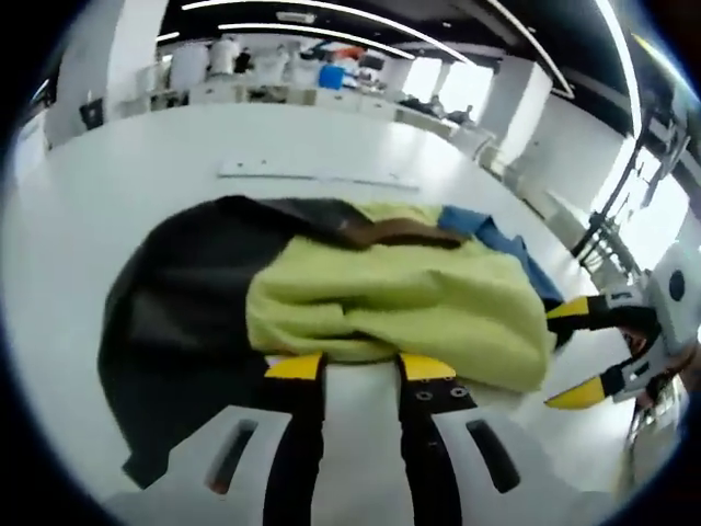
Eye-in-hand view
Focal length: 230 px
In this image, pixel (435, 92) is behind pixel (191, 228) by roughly 4.42 m.
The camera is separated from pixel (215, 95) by 1.28 m.
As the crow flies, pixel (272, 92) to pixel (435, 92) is 3.93 m.
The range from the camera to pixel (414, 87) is 4.97 m.
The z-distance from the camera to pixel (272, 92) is 3.15 m.
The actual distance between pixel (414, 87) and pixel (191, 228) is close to 6.90 m.
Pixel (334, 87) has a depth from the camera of 1.73 m.
